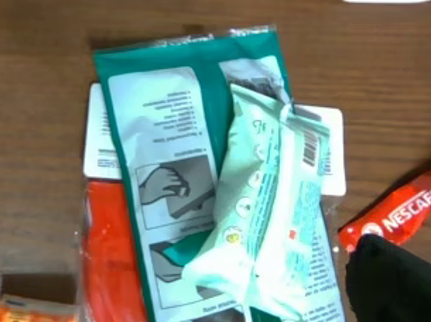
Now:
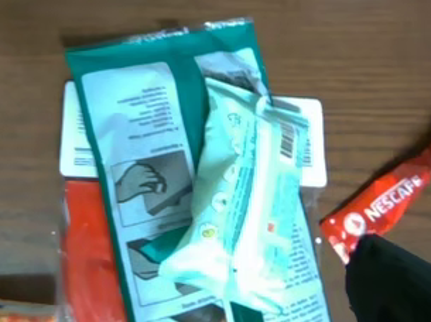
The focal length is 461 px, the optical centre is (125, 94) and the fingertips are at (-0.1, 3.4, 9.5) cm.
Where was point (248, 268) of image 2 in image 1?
[269, 274]
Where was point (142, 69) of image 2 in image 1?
[167, 74]
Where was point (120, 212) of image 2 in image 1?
[144, 214]
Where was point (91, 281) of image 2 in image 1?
[111, 283]
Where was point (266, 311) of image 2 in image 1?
[285, 317]
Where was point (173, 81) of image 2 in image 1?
[197, 86]
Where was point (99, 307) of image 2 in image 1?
[119, 308]
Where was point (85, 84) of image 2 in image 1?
[111, 86]
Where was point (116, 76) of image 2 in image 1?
[142, 80]
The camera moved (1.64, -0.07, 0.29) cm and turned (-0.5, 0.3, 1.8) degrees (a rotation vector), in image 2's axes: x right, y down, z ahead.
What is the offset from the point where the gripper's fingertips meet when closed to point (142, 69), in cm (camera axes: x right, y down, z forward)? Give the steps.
In image 1: (167, 74)
Lens distortion: small
Corrected for the turn = (167, 74) rotated by (0.5, -0.3, -1.8) degrees = (164, 69)
Disparity in x = 164 - 142 = 22 px
Pixels from centre = 164 - 125 = 39 px
Depth = (focal length · move right - pixels from centre · move ahead) / disparity = (461 · 1.64 - 39 · 0.29) / 22 = (756.04 - 11.31) / 22 = 744.73 / 22 = 33.9 cm
Right of the camera = (x - centre x) · depth / focal length = (142 - 125) · 33.9 / 461 = 1.3 cm
Down from the camera = (y - centre y) · depth / focal length = (69 - 94) · 33.9 / 461 = -1.8 cm
Offset = (right, down, depth) - fingertips = (1.3, -1.8, 33.9) - (-0.1, 3.4, 9.5) = (1.4, -5.2, 24.4) cm
Would closing now pinch that exact spot? no
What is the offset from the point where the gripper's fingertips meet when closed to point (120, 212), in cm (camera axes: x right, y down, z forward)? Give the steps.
In image 1: (144, 214)
Lens distortion: small
Corrected for the turn = (144, 214) rotated by (0.5, -0.3, -1.8) degrees = (145, 209)
Disparity in x = 145 - 120 = 25 px
Pixels from centre = 145 - 125 = 20 px
Depth = (focal length · move right - pixels from centre · move ahead) / disparity = (461 · 1.64 - 20 · 0.29) / 25 = (756.04 - 5.8) / 25 = 750.24 / 25 = 30.0 cm
Right of the camera = (x - centre x) · depth / focal length = (120 - 125) · 30.0 / 461 = -0.3 cm
Down from the camera = (y - centre y) · depth / focal length = (212 - 94) · 30.0 / 461 = 7.7 cm
Offset = (right, down, depth) - fingertips = (-0.3, 7.7, 30.0) - (-0.1, 3.4, 9.5) = (-0.2, 4.3, 20.5) cm
Would closing now pinch that exact spot? no
